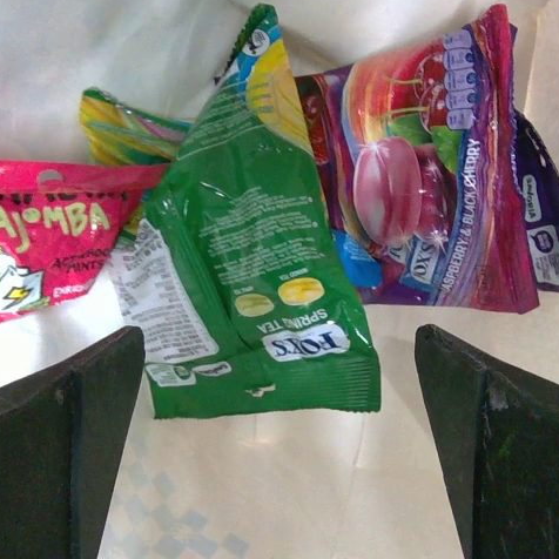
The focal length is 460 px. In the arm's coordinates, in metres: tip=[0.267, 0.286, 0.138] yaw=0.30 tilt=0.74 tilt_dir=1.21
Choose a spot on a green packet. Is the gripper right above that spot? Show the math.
Green packet: at (233, 283)
Going straight down, the gripper lands at: (205, 276)
Gap right in the picture ≈ 0.009 m
Gap up in the picture ≈ -0.002 m
Picture right, in the arm's axes = (cos(yaw), sin(yaw)) = (cos(0.30), sin(0.30)) = (0.955, 0.296)
Picture up, in the arm's axes = (-sin(yaw), cos(yaw)) = (-0.296, 0.955)
Move = gap right × picture right + gap up × picture up = 0.009 × (0.955, 0.296) + (-0.002) × (-0.296, 0.955) = (0.009, 0.001) m
Goal = tip + move = (0.267, 0.286) + (0.009, 0.001) = (0.276, 0.287) m
Distance to move = √(0.009² + 0.001²) = 0.009 m
Lined up (within 0.02 m)? 0.009 < 0.02, so yes
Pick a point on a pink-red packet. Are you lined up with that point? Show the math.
Pink-red packet: at (36, 224)
Going straight down, the gripper lands at: (205, 276)
Gap right in the picture ≈ -0.063 m
Gap up in the picture ≈ 0.027 m
Picture right, in the arm's axes = (cos(yaw), sin(yaw)) = (cos(0.30), sin(0.30)) = (0.955, 0.296)
Picture up, in the arm's axes = (-sin(yaw), cos(yaw)) = (-0.296, 0.955)
Move = gap right × picture right + gap up × picture up = -0.063 × (0.955, 0.296) + 0.027 × (-0.296, 0.955) = (-0.068, 0.007) m
Goal = tip + move = (0.267, 0.286) + (-0.068, 0.007) = (0.199, 0.293) m
Distance to move = √((-0.068)² + 0.007²) = 0.068 m
Lined up (within 0.02 m)? 0.068 ≥ 0.02, so no
